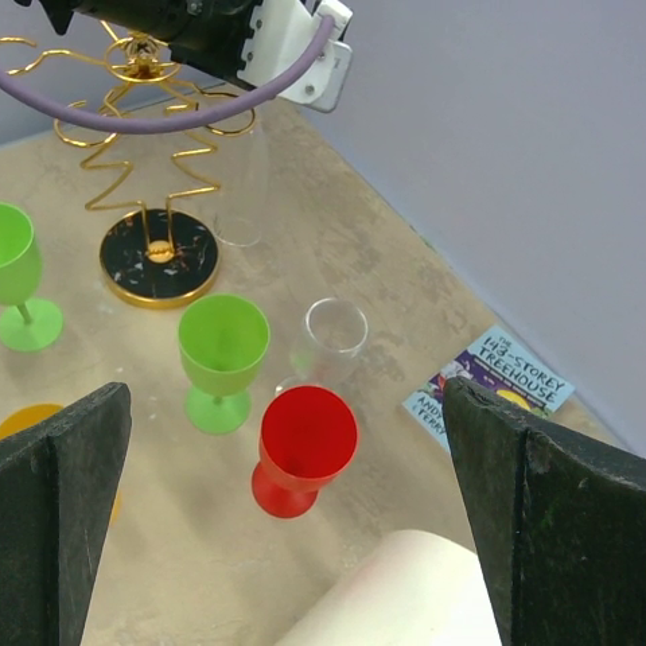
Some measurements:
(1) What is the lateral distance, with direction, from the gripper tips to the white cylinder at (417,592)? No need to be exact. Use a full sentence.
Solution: The left/right gap between the gripper fingers and the white cylinder at (417,592) measures 0.09 m to the right.
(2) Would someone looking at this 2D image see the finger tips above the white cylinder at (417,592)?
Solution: Yes.
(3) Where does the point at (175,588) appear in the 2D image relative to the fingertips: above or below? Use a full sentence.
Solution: In the 2D image, the point at (175,588) is below the fingertips.
